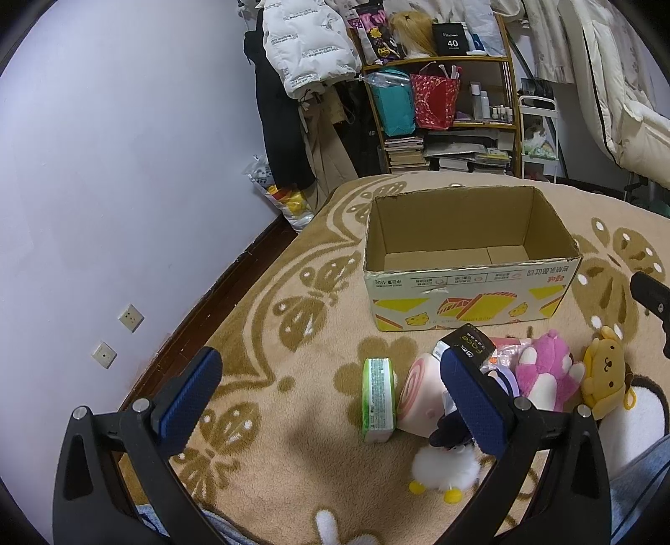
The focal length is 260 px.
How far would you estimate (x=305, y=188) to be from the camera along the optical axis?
47.34 inches

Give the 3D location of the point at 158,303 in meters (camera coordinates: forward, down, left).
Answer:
(0.911, 0.126, 0.732)

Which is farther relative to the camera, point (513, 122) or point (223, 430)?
point (513, 122)

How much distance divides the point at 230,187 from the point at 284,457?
46.02 inches

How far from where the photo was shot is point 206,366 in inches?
3.40

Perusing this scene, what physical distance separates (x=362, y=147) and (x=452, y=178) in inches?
30.46

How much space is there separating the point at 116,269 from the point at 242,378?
32.44 inches

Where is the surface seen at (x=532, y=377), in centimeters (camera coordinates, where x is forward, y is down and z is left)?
(17.2, 9.7, -18.7)

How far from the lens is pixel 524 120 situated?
0.813 metres

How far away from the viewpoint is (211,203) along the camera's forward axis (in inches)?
41.68

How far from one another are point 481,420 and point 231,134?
1.325 m

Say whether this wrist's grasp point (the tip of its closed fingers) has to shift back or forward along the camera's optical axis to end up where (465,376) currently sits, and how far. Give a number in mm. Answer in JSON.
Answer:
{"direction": "back", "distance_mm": 50}

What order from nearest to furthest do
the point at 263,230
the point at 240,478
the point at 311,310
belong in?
the point at 240,478 → the point at 311,310 → the point at 263,230

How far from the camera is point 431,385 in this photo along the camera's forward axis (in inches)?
7.71

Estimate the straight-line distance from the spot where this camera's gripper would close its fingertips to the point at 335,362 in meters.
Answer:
0.187

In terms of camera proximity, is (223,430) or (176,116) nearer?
(223,430)

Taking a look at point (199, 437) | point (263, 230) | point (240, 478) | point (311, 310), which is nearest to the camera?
point (240, 478)

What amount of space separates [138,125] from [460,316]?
1.174 meters

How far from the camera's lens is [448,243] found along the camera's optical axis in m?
0.363

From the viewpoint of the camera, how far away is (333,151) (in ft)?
3.723

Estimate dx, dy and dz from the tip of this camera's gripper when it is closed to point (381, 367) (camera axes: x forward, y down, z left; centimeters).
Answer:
(9.9, 5.3, -4.8)

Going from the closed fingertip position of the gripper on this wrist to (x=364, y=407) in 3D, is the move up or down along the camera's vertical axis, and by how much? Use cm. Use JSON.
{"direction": "down", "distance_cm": 8.3}

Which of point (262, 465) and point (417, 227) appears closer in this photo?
point (262, 465)

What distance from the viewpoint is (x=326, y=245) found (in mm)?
503

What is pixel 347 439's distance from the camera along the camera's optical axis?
0.740 ft

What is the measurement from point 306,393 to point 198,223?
100.5 centimetres

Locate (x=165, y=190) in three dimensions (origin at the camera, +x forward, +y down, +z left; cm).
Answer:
(86.0, -34.0, 67.8)
